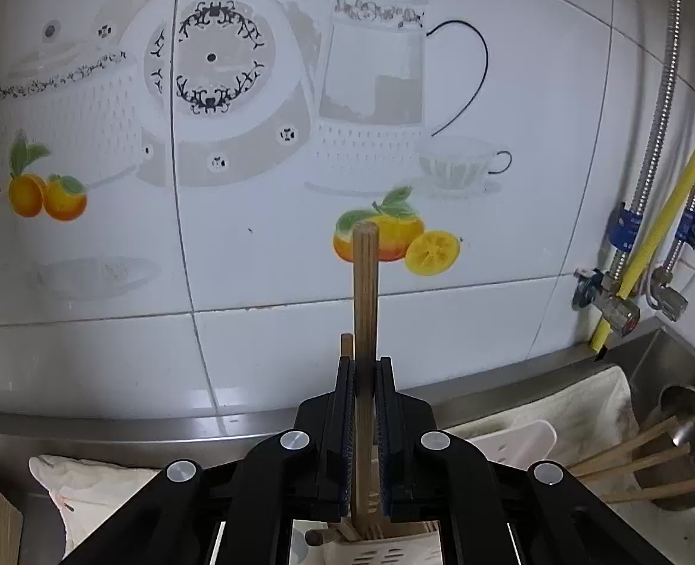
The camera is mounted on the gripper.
**Question:** Guess how far the brown wooden chopstick near (x=363, y=342) is from the lens.
**Answer:** roughly 11.1 cm

**Question:** What's the distance from my viewpoint to pixel (x=443, y=317)?
**Answer:** roughly 30.6 cm

**Question:** Looking at this photo, is pixel (x=569, y=381) farther from the camera than pixel (x=466, y=190)? Yes or no?
**Answer:** yes

**Question:** Quick one: depth of pixel (x=309, y=133)?
**Answer:** roughly 20.1 cm

**Question:** Say the depth of pixel (x=536, y=281).
**Answer:** roughly 31.7 cm

**Question:** Pixel (x=157, y=124) and pixel (x=286, y=316): which one is nearer to the camera?
**Answer:** pixel (x=157, y=124)

**Question:** Distance between pixel (x=466, y=190) and the brown wooden chopstick near (x=363, y=342) please
**Answer:** roughly 18.0 cm

